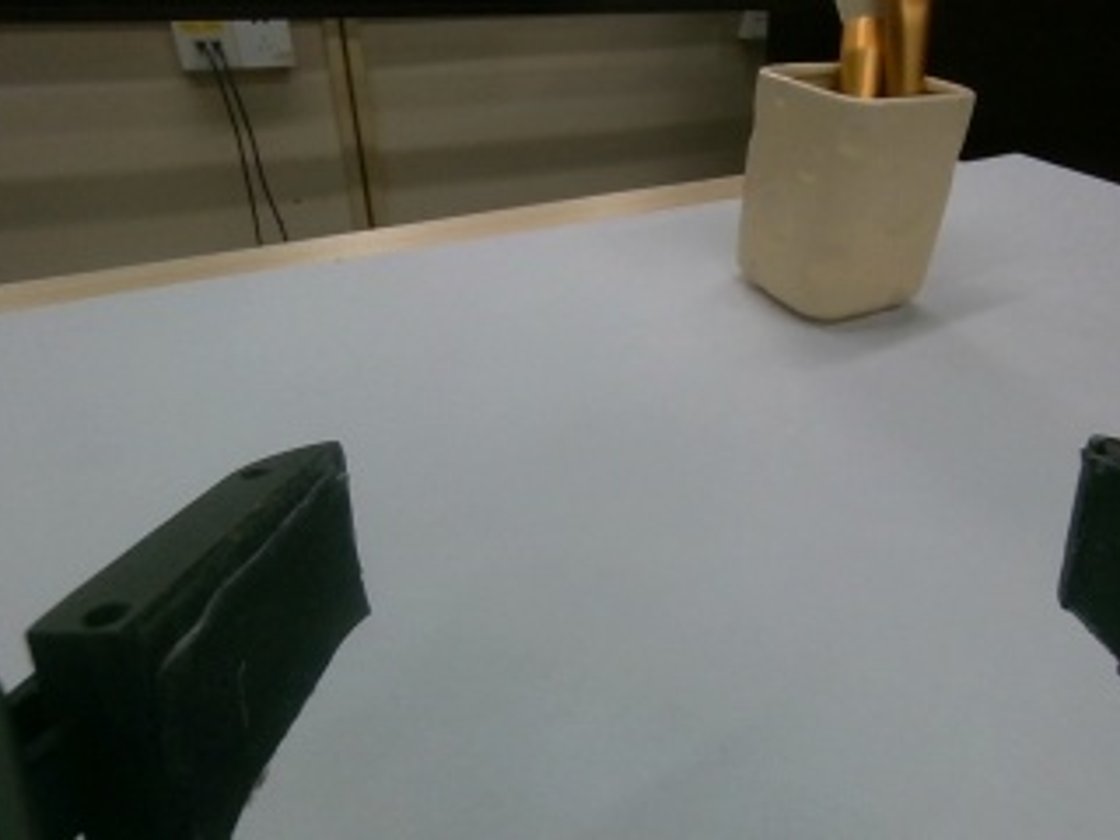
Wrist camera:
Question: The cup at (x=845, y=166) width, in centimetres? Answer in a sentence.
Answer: The real-world width of the cup at (x=845, y=166) is close to 9.6 cm.

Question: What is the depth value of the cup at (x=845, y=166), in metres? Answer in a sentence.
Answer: Seen from the camera, the cup at (x=845, y=166) lies at a depth of 0.335 m.

